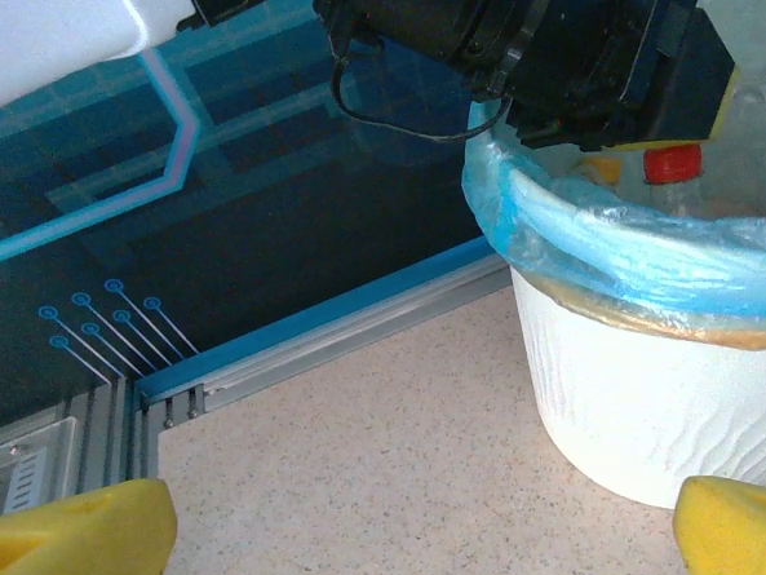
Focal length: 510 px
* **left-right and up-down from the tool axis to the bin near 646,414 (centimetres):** 13 right, then 10 down
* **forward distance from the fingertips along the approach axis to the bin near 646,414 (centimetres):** 16
